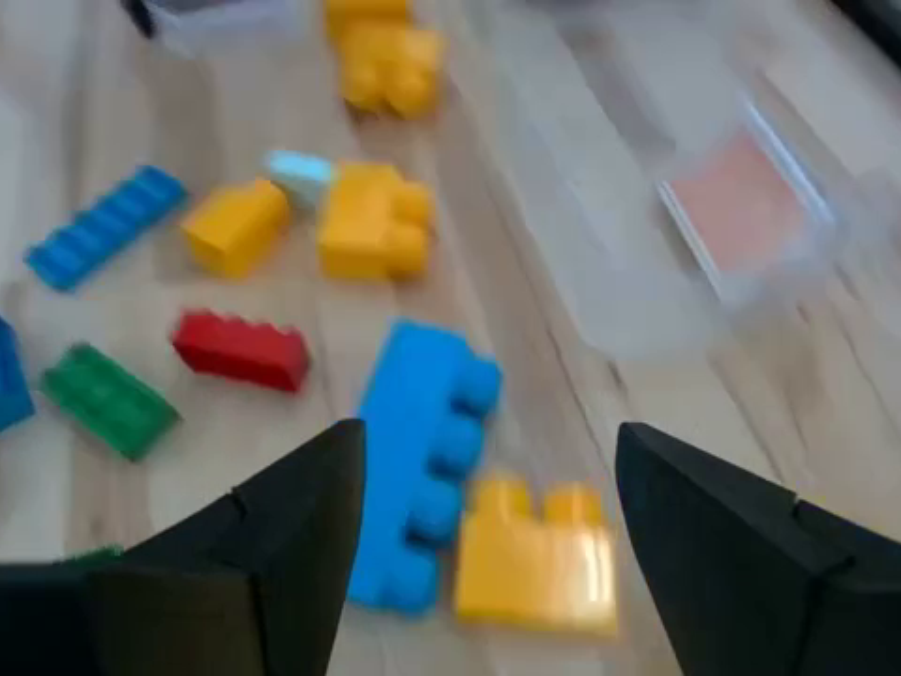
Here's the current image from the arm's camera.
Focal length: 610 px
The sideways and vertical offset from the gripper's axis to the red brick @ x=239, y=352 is 10.6 centimeters to the left and 5.3 centimeters down.
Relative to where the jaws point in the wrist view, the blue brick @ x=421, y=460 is 8.9 centimeters down.
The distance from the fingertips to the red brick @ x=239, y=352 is 21.5 centimeters.
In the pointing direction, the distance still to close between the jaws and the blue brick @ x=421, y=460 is 13.8 centimeters.
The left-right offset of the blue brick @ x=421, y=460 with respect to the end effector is 1.7 centimeters to the left.
